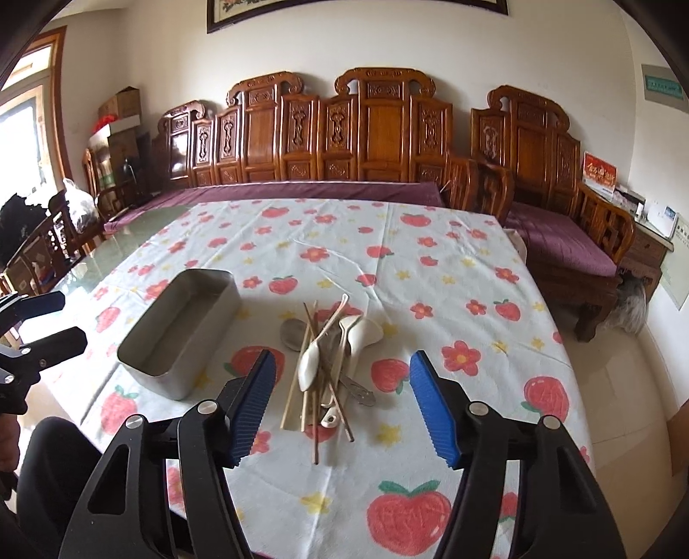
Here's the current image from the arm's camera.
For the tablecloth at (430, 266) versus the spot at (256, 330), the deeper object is the tablecloth at (430, 266).
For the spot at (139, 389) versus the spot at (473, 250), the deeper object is the spot at (473, 250).
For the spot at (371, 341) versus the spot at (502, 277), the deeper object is the spot at (502, 277).
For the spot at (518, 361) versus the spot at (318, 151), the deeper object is the spot at (318, 151).
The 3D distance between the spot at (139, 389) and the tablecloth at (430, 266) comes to 531 mm.
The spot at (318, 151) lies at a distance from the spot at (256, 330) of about 1226 mm.
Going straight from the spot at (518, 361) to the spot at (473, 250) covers 294 mm.
